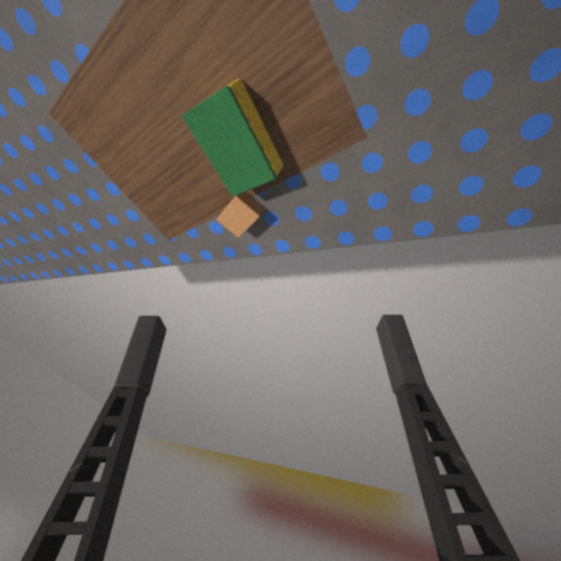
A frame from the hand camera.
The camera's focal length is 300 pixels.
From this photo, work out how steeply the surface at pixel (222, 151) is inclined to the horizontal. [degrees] 0 degrees
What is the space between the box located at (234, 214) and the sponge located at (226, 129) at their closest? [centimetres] 0.7cm
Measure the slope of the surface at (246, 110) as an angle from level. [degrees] 89 degrees
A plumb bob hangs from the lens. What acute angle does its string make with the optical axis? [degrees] 47 degrees
